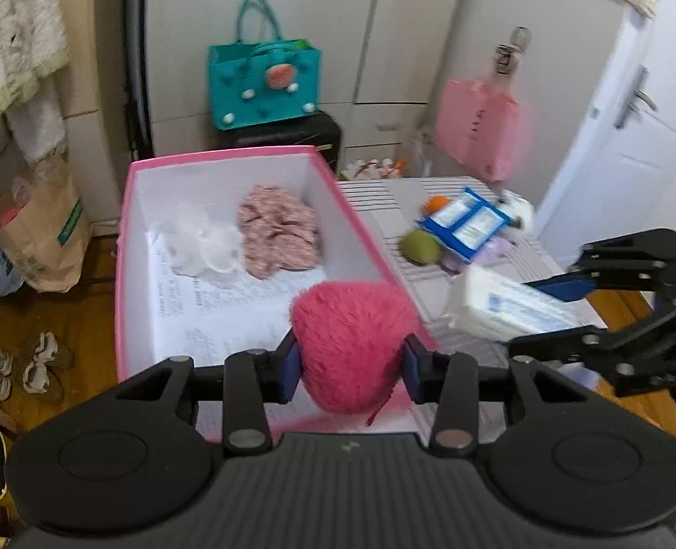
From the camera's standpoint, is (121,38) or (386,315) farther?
(121,38)

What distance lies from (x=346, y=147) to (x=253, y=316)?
1.088 metres

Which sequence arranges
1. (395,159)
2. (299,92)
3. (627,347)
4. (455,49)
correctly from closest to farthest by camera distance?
(627,347) → (299,92) → (455,49) → (395,159)

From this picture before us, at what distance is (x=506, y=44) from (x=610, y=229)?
35.02 inches

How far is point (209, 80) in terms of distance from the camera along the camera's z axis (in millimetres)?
733

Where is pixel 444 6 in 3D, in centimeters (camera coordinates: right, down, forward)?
(37.6, -95.2, 94.7)

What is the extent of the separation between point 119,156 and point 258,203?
1.026 meters

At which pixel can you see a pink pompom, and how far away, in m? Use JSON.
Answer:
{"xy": [352, 341], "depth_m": 0.130}

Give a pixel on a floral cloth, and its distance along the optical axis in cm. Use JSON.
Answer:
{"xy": [278, 232], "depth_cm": 38.4}

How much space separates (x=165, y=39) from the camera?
0.711 metres

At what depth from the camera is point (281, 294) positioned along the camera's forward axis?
369mm

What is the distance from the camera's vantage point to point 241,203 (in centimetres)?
39.0

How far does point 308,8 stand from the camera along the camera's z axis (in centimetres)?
81.6

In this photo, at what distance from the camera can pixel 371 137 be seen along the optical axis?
129.7 centimetres

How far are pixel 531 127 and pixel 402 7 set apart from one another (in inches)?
22.89

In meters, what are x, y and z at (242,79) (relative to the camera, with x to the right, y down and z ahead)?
(-0.239, -0.477, 0.751)

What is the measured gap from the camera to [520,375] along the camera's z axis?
84mm

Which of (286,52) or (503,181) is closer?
(286,52)

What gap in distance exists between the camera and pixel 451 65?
1.109 meters

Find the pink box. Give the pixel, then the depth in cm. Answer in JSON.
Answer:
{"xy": [125, 246], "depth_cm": 24.6}
